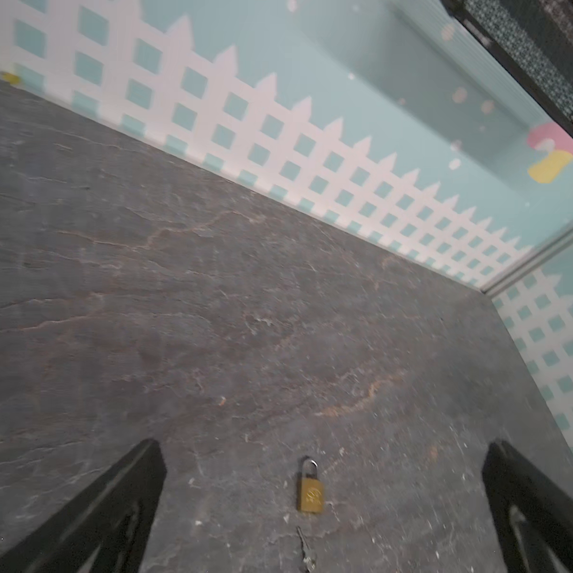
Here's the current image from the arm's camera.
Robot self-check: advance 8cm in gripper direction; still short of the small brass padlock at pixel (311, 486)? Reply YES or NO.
YES
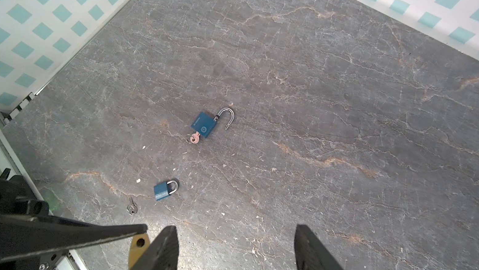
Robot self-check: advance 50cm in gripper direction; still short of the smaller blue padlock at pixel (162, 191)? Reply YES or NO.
NO
